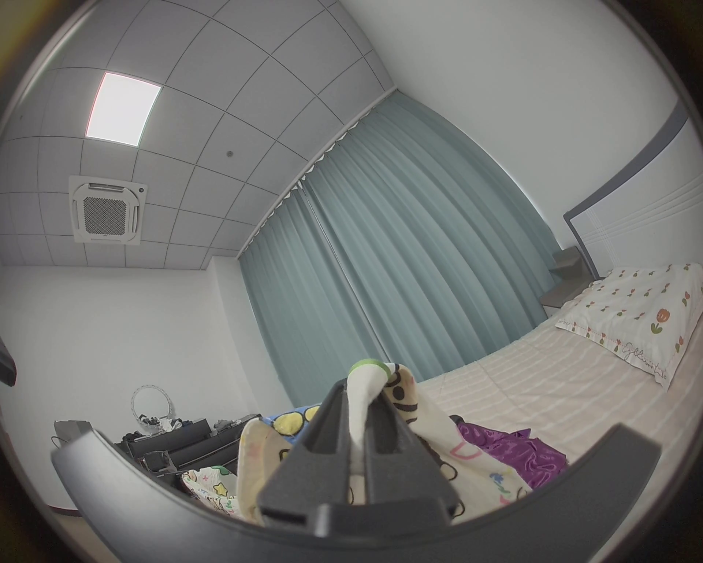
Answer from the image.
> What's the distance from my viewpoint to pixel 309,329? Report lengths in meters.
2.08
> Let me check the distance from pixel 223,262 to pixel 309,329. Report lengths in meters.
1.89
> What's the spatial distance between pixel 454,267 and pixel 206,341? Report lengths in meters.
3.12
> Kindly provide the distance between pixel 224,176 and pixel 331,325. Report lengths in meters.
1.99
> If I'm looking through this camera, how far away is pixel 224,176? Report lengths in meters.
1.65
